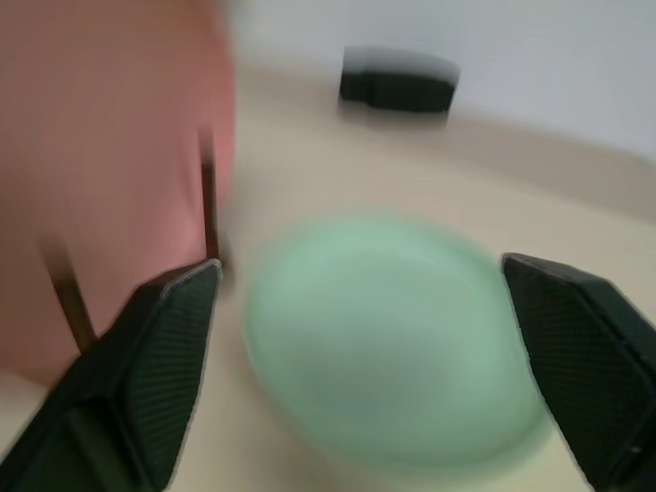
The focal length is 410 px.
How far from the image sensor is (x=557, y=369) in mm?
78

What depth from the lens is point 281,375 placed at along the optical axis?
8.74 inches

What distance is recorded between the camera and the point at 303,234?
325 mm

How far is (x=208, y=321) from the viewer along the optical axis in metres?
0.094

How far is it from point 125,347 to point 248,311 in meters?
0.197

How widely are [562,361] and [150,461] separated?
0.075m

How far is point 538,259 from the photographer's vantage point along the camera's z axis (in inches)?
3.63

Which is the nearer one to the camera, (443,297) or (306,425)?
(306,425)

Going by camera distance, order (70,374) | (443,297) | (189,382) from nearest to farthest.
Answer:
(70,374) → (189,382) → (443,297)

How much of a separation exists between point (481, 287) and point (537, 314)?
21.9 cm

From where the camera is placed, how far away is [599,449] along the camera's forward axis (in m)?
0.067

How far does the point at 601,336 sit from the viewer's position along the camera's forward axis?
0.213 feet

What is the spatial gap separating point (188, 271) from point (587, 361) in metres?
0.076

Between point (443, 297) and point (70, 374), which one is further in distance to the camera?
point (443, 297)

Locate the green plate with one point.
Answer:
(395, 339)

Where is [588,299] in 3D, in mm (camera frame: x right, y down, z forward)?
(46, 9, 70)

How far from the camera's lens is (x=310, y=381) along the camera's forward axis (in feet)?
0.709

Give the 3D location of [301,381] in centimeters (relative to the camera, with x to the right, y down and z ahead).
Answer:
(-1.2, 7.2, 21.7)
